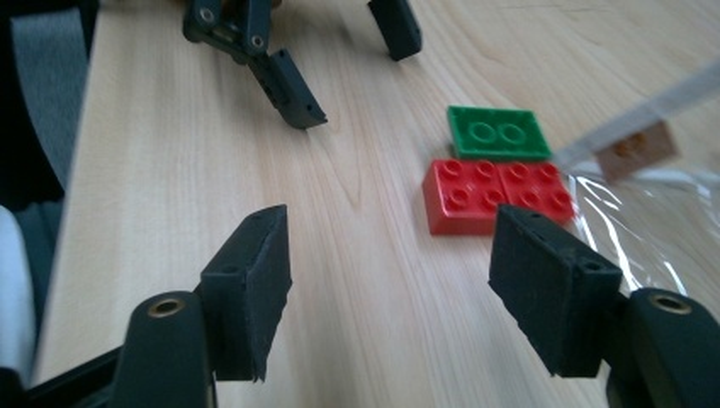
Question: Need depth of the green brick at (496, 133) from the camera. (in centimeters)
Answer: 19.4 cm

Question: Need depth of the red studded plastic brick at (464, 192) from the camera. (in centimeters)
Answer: 16.3 cm

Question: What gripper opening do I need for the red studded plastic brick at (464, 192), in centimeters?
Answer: 3.6 cm

